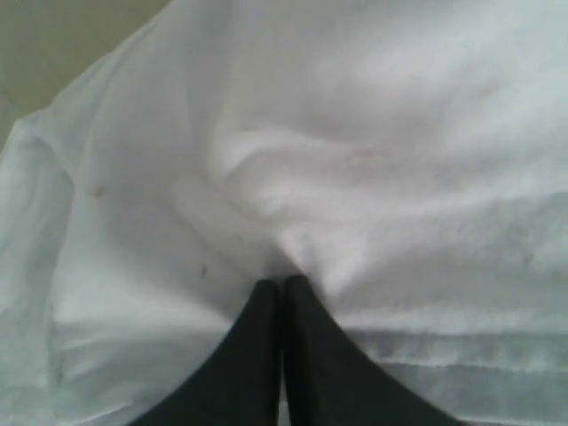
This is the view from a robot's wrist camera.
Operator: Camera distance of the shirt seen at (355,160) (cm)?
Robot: 11.3 cm.
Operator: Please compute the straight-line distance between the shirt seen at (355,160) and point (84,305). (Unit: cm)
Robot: 8.8 cm.
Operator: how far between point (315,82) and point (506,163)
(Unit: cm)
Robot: 5.0 cm.
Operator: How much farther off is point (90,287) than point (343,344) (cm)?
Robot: 4.4 cm.
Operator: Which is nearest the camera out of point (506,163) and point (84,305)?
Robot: Point (506,163).
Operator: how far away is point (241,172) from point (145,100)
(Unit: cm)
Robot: 3.7 cm.
